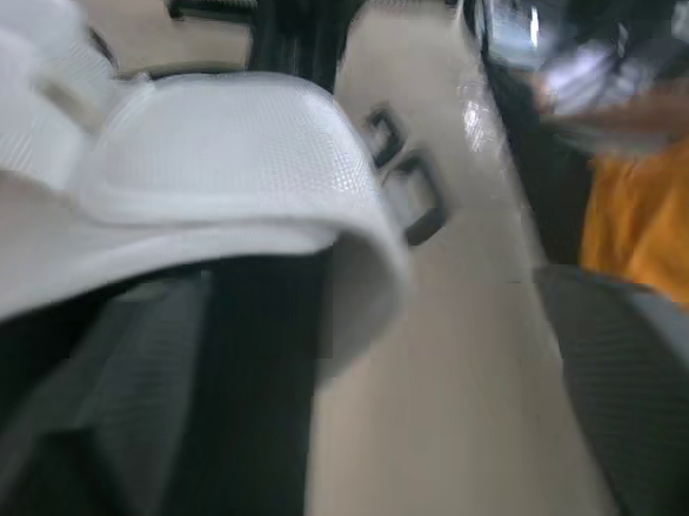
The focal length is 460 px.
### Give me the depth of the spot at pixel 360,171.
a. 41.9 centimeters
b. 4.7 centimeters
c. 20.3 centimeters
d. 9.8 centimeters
d.

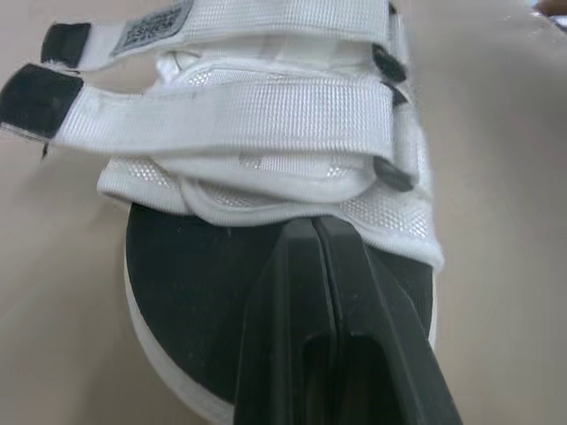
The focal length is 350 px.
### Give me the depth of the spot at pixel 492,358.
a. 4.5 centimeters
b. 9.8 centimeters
b.

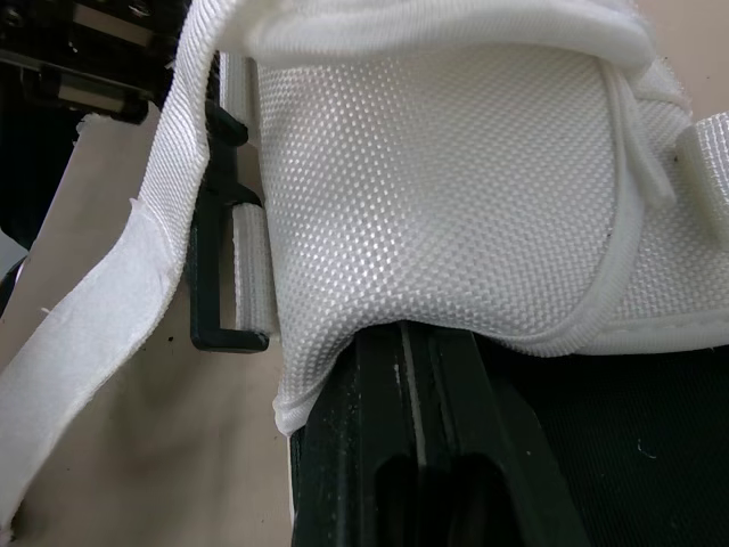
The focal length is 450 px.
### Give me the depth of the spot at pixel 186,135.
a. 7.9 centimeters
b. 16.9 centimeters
a.

